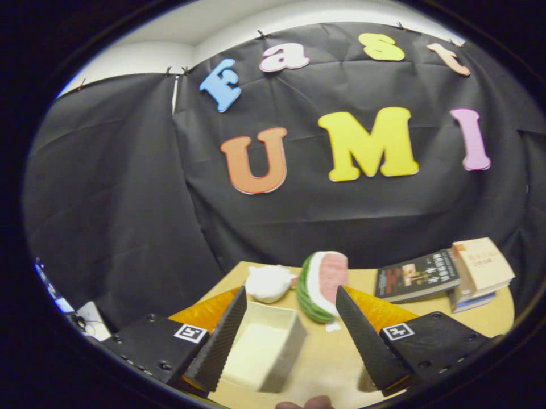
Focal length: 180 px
[INFO] viewer distance to the spot at pixel (387, 275): 18.2 in
[INFO] the spot at pixel (198, 241)/the spot at pixel (356, 148) closer to camera: the spot at pixel (356, 148)
[INFO] farther from viewpoint the spot at pixel (211, 156) vs the spot at pixel (433, 222): the spot at pixel (211, 156)
[INFO] the spot at pixel (295, 237) depth: 31.6 in
[INFO] the spot at pixel (201, 148) range from camera: 35.3 in
